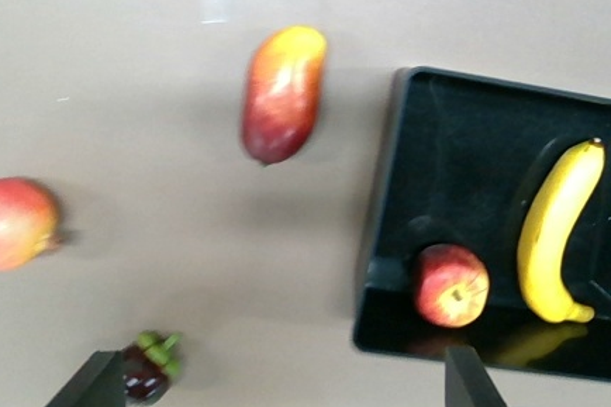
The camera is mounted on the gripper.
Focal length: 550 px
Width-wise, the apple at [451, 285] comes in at 2.7 inches.
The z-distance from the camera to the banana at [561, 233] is 19.8 inches.
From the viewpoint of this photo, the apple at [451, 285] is 19.1 inches away.
